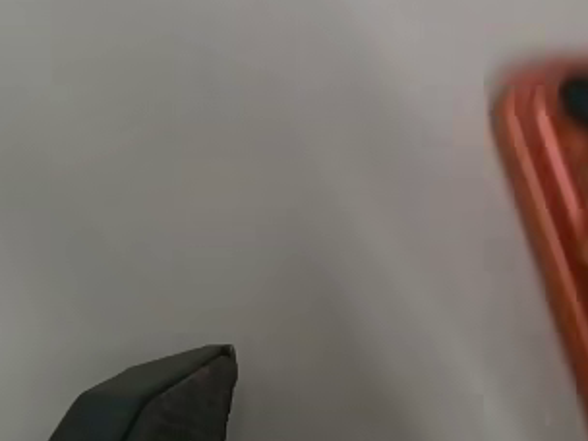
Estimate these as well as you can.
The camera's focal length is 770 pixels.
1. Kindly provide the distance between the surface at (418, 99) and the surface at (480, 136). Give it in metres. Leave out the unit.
0.012
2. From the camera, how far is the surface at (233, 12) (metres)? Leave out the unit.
0.122
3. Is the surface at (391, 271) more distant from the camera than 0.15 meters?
no
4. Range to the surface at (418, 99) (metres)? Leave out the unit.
0.125
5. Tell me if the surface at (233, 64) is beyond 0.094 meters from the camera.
yes
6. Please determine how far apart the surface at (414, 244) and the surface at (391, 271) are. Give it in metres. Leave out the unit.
0.006
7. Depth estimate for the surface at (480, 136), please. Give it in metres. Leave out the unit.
0.126
